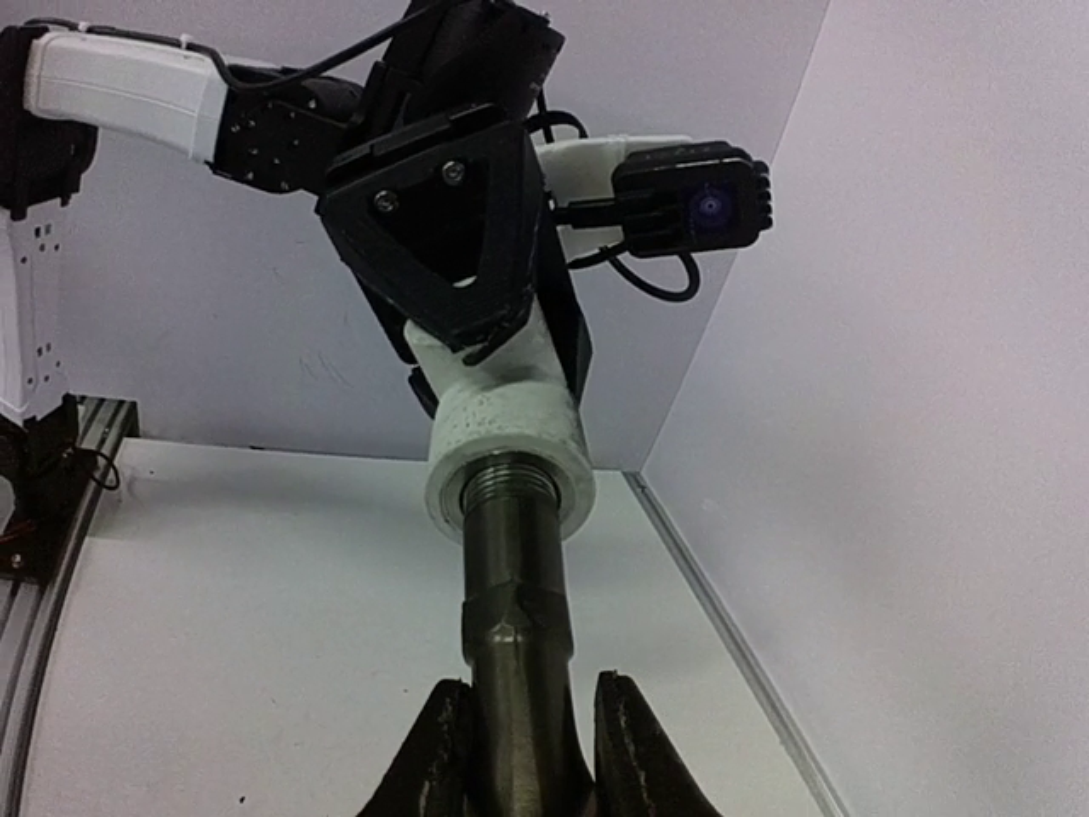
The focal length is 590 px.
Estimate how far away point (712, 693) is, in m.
0.559
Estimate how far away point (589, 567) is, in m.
0.685
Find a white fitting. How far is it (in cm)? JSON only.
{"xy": [501, 404], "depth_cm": 12.2}
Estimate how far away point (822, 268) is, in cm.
60.8
